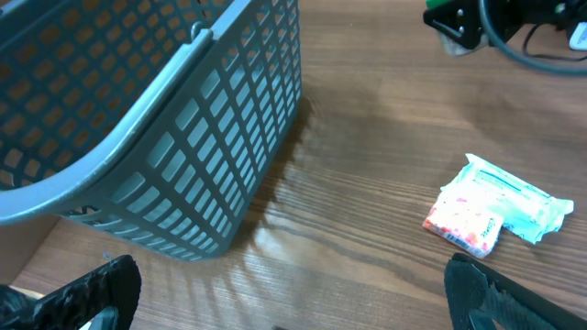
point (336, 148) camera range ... 489 millimetres
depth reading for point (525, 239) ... 363 millimetres
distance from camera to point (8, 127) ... 339 millimetres
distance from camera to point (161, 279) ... 418 millimetres
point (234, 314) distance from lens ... 375 millimetres
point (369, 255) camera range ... 386 millimetres
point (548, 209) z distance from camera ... 344 millimetres
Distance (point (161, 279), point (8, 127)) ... 261 millimetres
